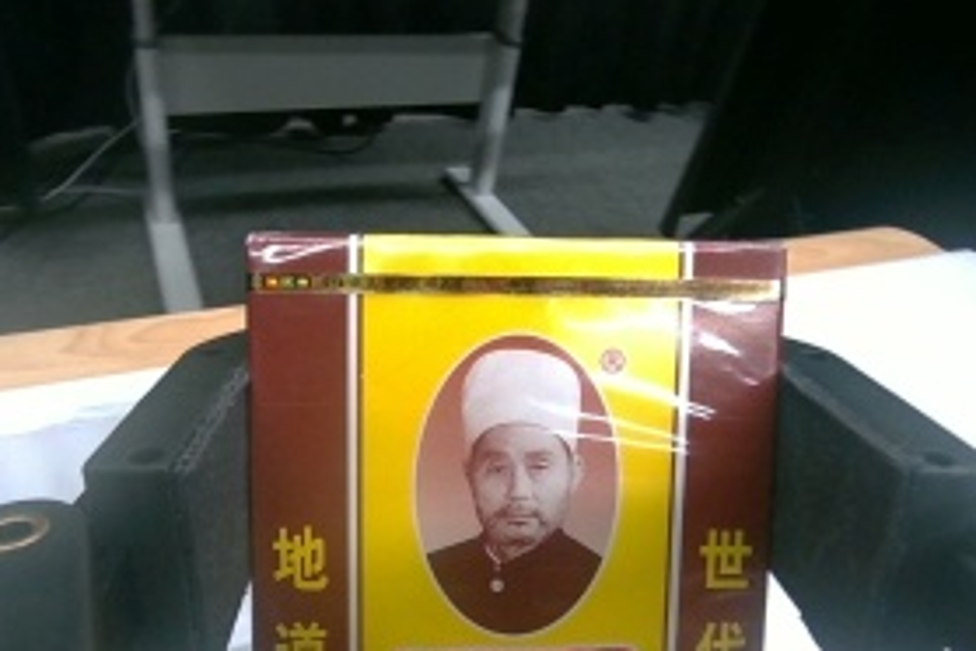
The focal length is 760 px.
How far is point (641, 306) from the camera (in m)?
0.089
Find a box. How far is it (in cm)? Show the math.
Location: (515, 383)
Opposite edges: (253, 530), (767, 530)
Size in pixels = 767 - 253 = 514 px
Physical size ≈ 6.2 cm
Distance = focal length * physical size / size in pixels = 760 * 6.2 / 514 = 9.2 cm
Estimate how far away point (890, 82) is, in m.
1.256
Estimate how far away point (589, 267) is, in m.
0.089
